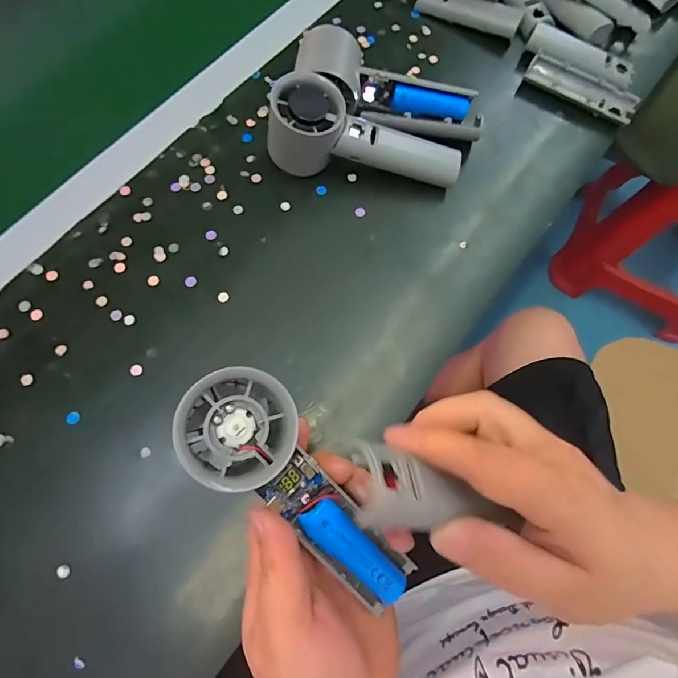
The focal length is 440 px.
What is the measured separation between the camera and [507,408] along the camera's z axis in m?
0.207

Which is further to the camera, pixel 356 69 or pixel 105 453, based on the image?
pixel 356 69

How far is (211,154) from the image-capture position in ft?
1.279

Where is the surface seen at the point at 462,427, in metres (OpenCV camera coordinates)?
(0.057, 0.041, 0.205)

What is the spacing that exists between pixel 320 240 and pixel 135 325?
16.0 cm

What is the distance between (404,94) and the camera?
38.3 cm

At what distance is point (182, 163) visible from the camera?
0.386m

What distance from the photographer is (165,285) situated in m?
0.350

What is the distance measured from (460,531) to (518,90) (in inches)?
16.59

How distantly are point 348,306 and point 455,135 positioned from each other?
179 millimetres

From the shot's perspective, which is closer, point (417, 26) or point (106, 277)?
point (106, 277)

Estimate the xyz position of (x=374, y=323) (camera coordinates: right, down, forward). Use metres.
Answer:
(0.029, -0.012, 0.366)

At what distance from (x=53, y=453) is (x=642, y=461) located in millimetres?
804

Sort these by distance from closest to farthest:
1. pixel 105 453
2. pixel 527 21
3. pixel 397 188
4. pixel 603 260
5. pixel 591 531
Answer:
pixel 591 531, pixel 105 453, pixel 397 188, pixel 527 21, pixel 603 260

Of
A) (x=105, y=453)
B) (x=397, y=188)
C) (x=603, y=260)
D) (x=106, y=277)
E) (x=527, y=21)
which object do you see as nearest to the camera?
(x=105, y=453)

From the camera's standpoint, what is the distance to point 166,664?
0.283 metres

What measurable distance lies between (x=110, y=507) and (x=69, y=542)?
1.20 inches

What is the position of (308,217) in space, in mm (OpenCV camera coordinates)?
(-26, -102, 374)

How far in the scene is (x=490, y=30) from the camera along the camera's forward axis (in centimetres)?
44.5

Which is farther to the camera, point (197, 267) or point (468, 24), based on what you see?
point (468, 24)

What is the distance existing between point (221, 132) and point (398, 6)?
0.237 meters

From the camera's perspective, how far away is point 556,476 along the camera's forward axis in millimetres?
189

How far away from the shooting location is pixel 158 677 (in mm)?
278
